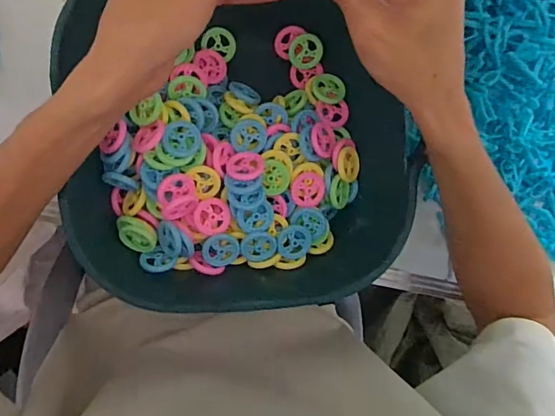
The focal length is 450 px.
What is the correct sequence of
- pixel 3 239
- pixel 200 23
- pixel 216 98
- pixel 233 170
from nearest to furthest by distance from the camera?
pixel 200 23
pixel 3 239
pixel 233 170
pixel 216 98

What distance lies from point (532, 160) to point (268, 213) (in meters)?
0.26

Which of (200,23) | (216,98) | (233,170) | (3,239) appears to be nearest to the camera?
(200,23)

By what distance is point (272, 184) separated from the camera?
367 millimetres

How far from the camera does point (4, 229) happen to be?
0.915 feet

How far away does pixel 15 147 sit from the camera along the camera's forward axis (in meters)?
0.25

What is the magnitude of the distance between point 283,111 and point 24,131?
0.20 m

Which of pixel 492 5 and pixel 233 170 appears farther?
pixel 492 5

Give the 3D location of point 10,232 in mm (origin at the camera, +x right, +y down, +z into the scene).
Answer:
(-175, 16, 286)

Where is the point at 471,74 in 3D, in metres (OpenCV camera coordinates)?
(0.171, -0.118, 0.411)

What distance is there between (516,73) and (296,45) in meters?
0.20

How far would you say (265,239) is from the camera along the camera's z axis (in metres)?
0.37

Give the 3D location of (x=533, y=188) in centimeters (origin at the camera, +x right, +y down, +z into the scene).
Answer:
(24.4, -1.9, 44.6)

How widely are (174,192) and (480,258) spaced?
24.9 centimetres

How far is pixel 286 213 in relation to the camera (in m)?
0.38

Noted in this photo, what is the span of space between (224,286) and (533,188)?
0.31m

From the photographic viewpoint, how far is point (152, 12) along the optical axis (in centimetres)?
22.1

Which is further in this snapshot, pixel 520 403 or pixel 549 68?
pixel 549 68

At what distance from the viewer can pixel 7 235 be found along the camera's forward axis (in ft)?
0.94

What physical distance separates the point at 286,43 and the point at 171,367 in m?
0.31

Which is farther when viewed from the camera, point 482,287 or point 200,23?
point 482,287

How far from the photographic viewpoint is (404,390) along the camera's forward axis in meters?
0.35

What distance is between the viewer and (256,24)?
0.42m
